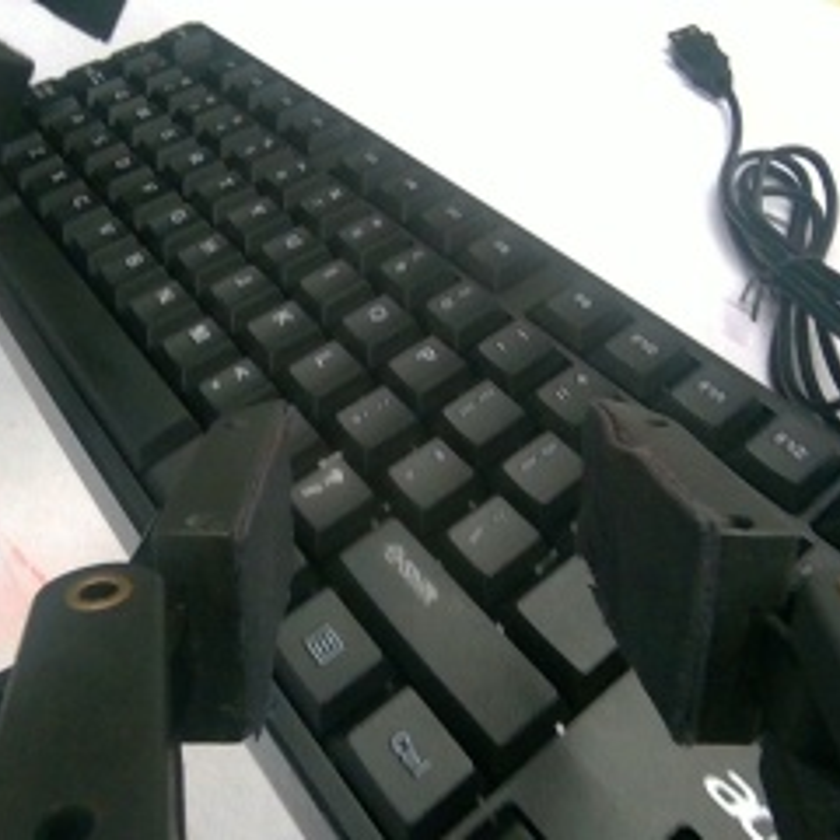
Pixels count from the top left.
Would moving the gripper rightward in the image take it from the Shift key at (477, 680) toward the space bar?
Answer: no
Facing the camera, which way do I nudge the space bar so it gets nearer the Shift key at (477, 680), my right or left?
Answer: left
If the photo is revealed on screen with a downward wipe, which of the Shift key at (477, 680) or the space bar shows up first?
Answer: the space bar
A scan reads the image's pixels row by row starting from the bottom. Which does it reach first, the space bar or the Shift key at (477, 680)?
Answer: the Shift key
